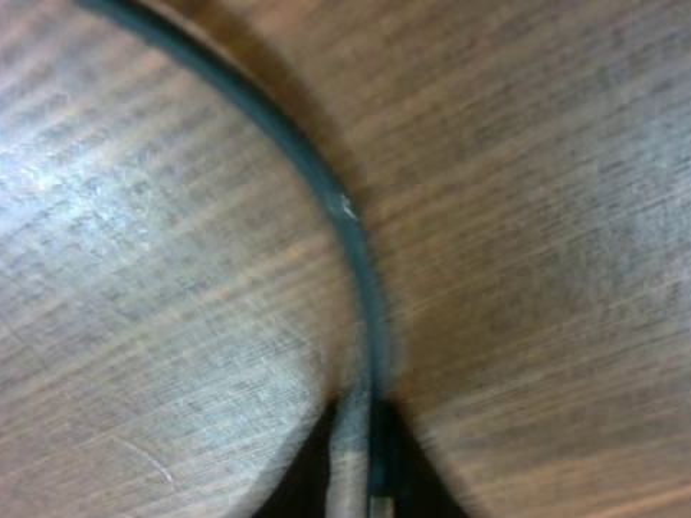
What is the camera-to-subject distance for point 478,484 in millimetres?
103

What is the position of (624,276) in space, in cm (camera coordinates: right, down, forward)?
(4.7, 0.3, 7.7)

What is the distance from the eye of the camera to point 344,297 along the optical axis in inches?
3.23

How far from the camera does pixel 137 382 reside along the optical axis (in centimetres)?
9.4

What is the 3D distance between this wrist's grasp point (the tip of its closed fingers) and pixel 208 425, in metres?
0.032

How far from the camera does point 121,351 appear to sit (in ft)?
0.297

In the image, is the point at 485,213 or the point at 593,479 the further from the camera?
the point at 593,479

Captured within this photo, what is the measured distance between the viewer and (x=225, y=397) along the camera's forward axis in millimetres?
95

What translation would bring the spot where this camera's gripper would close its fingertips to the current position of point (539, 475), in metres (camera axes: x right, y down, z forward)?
(0.039, 0.013, 0.006)

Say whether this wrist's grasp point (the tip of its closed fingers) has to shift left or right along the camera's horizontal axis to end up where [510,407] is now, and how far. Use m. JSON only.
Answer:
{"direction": "right", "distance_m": 0.030}

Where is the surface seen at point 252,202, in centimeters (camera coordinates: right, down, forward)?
(-1.5, -0.9, 7.5)

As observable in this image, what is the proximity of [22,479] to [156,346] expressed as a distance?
0.056m

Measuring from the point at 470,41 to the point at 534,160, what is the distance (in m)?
0.020

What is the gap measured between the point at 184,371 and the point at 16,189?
0.043 meters

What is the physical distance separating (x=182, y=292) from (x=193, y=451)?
41 mm

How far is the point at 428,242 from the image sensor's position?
7.6 cm

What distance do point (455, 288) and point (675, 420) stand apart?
0.057 meters

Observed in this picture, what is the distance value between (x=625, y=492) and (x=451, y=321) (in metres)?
0.064

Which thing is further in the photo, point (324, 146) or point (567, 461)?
point (567, 461)

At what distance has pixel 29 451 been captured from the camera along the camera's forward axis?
10.5 centimetres

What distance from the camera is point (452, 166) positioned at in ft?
0.230

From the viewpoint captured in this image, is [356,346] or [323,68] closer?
[323,68]

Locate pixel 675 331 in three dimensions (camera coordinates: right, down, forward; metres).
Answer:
(0.060, 0.013, 0.082)

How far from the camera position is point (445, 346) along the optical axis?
0.282 ft
